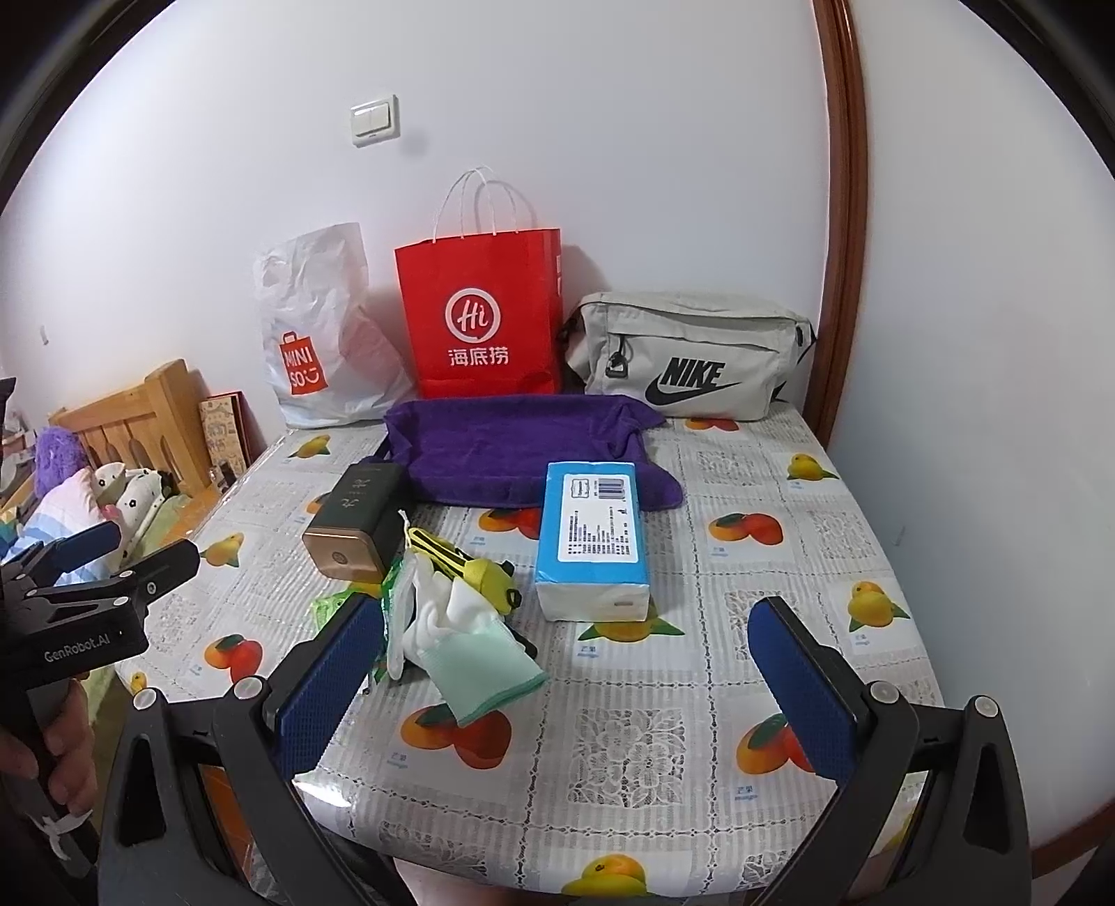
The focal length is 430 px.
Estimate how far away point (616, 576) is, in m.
0.323
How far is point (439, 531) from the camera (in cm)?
45.2
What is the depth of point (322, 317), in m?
0.525
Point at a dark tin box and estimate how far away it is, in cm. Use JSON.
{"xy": [356, 520], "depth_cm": 37.2}
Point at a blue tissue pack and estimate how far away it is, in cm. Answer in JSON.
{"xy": [593, 537], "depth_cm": 35.5}
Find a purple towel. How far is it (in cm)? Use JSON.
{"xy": [520, 447], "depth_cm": 57.3}
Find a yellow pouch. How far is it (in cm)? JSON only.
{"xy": [460, 562], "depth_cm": 31.2}
